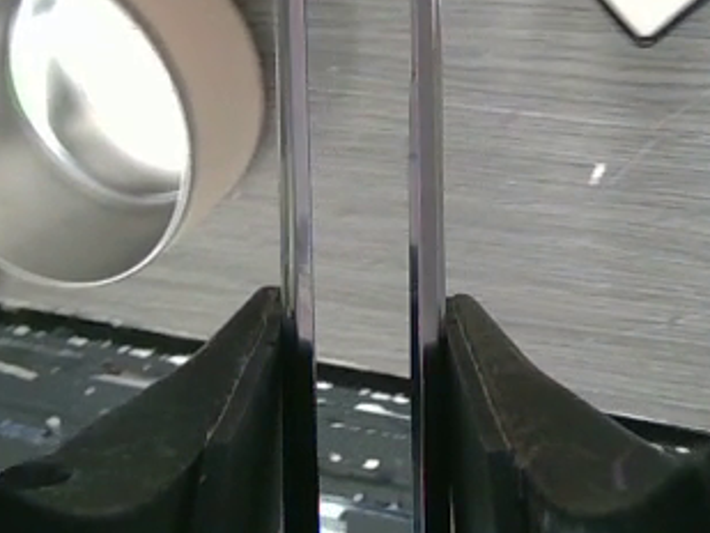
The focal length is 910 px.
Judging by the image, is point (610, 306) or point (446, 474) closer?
point (446, 474)

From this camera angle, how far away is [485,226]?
12.77 inches

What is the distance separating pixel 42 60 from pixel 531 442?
309 mm

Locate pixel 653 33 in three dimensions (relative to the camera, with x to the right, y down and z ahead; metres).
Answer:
(0.085, -0.066, 0.249)

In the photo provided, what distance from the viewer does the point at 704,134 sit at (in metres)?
0.284

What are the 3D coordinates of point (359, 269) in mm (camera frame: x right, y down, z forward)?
(2, 1, 350)

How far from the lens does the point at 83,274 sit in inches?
12.27

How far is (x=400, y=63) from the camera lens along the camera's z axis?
1.006ft

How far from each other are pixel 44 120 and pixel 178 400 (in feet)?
0.954

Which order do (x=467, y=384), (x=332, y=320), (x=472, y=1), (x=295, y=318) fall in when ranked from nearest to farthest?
(x=467, y=384), (x=295, y=318), (x=472, y=1), (x=332, y=320)

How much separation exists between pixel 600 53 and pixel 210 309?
191 millimetres

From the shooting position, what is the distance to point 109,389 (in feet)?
1.386

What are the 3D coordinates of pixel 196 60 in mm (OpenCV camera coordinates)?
(-49, -64, 276)

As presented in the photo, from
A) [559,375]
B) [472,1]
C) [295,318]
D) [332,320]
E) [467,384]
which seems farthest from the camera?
[332,320]

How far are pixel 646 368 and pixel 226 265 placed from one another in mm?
168

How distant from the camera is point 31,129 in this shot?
1.172ft

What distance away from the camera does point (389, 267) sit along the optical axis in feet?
1.132

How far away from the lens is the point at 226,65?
0.963ft

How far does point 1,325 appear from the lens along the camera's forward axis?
0.429 m

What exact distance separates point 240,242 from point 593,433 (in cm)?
28.6

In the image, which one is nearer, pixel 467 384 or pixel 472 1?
pixel 467 384

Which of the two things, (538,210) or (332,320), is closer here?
(538,210)

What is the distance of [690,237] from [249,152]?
0.514 ft
